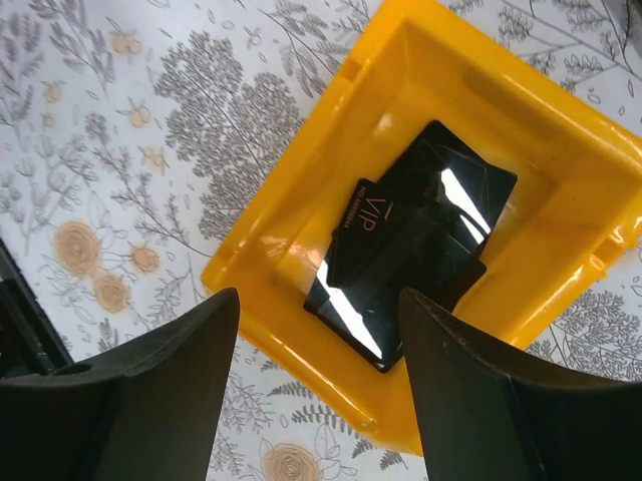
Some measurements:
By my estimate, the yellow bin at (x=562, y=200) is 18.7cm from the camera.
The z-distance from the camera to the spot at (x=427, y=44) is 14.6cm.
Looking at the spot at (x=433, y=281) and the spot at (x=379, y=82), the camera sits closer to the spot at (x=379, y=82).
